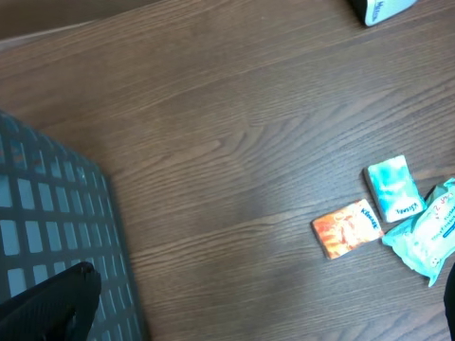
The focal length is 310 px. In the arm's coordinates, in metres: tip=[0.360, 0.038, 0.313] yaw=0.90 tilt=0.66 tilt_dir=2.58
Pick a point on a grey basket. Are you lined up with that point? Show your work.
Grey basket: at (39, 219)
Going straight down, the gripper lands at: (282, 243)
Gap right in the picture ≈ -0.199 m
Gap up in the picture ≈ 0.024 m
Picture right, in the arm's axes = (cos(yaw), sin(yaw)) = (cos(0.90), sin(0.90)) = (0.622, 0.783)
Picture up, in the arm's axes = (-sin(yaw), cos(yaw)) = (-0.783, 0.622)
Move = gap right · picture right + gap up · picture up = -0.199 · (0.622, 0.783) + 0.024 · (-0.783, 0.622) = (-0.143, -0.141) m
Target = tip + move = (0.360, 0.038) + (-0.143, -0.141) = (0.217, -0.103) m
Distance to move = √((-0.143)² + (-0.141)²) = 0.201 m
Lined up (within 0.02 m)? 0.201 ≥ 0.02, so no
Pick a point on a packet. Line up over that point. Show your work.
Packet: at (430, 235)
Going straight down, the gripper lands at: (282, 243)
Gap right in the picture ≈ 0.179 m
Gap up in the picture ≈ 0.011 m
Picture right, in the arm's axes = (cos(yaw), sin(yaw)) = (cos(0.90), sin(0.90)) = (0.622, 0.783)
Picture up, in the arm's axes = (-sin(yaw), cos(yaw)) = (-0.783, 0.622)
Move = gap right · picture right + gap up · picture up = 0.179 · (0.622, 0.783) + 0.011 · (-0.783, 0.622) = (0.103, 0.147) m
Target = tip + move = (0.360, 0.038) + (0.103, 0.147) = (0.463, 0.185) m
Distance to move = √(0.103² + 0.147²) = 0.179 m
Lined up before moving (within 0.02 m)? 0.179 ≥ 0.02, so no
